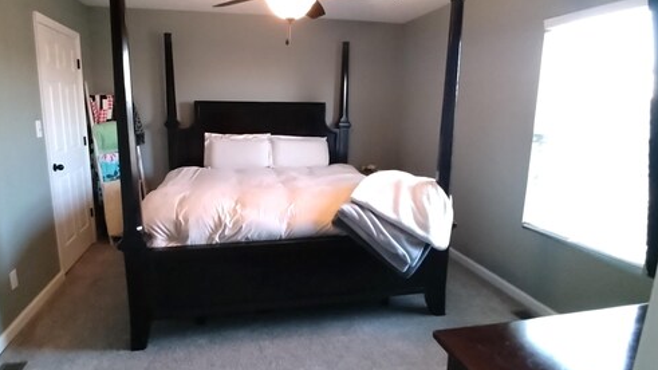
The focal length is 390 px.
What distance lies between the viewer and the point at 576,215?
8.56 ft

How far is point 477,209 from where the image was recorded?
3405 mm

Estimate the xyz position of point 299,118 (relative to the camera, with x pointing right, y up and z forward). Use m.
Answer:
(-0.34, 0.74, 4.35)

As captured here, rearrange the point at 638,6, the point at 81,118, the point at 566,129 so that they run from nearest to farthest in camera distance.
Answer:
the point at 638,6, the point at 566,129, the point at 81,118

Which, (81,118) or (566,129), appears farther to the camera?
(81,118)

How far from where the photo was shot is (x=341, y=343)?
2.30m

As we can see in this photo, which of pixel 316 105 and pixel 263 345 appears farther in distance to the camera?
pixel 316 105

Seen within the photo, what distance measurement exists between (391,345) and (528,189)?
58.6 inches

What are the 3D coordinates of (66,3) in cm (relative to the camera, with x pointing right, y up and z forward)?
(-225, 155, 318)

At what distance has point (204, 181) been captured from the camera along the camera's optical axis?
9.47 feet

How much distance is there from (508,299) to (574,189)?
2.94ft

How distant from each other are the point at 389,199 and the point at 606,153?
1272 millimetres

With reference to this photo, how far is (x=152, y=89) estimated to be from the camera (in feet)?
13.2

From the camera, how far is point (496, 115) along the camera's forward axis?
124 inches

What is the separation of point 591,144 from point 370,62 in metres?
2.65

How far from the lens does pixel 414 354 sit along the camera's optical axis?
2.23 metres

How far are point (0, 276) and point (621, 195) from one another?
3.56m

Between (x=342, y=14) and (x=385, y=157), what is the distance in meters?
1.69

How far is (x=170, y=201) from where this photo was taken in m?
2.24

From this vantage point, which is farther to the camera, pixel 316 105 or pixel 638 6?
pixel 316 105

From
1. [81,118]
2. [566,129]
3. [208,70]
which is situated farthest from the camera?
[208,70]

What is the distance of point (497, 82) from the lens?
10.3ft

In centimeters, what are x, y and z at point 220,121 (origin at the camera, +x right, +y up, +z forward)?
(-118, 68, 412)
